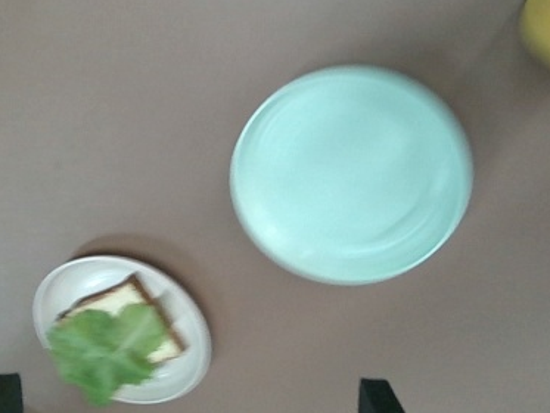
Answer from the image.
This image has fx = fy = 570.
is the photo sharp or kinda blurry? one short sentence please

it's a bit blurry, with soft edges on everything.

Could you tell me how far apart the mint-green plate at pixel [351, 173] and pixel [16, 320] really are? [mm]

443 millimetres.

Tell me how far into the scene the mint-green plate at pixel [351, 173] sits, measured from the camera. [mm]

511 millimetres.

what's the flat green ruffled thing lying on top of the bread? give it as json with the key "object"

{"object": "lettuce leaf"}

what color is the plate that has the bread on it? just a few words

white

